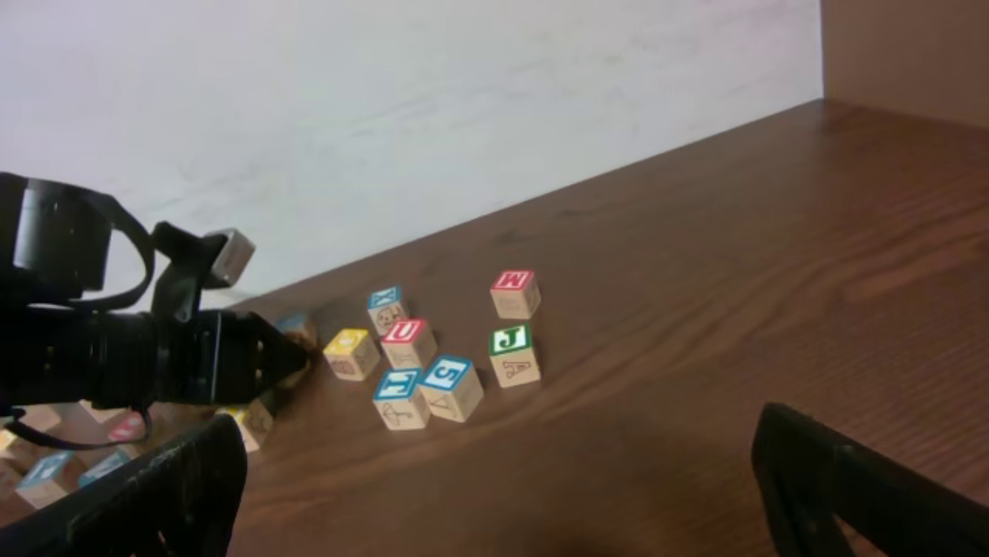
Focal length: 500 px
The gripper won't move. Which way, right or left in this image, does the cube at [399, 401] have to travel to get in line with it?
(A) left (B) right

(B) right

Which sideways direction should the gripper take to stay clear of the green block at [510, 339]?
(A) left (B) right

(A) left

Does pushing the gripper 100 mm ahead make its fingertips overshoot the green block at [510, 339]?
(A) Yes (B) No

(B) No

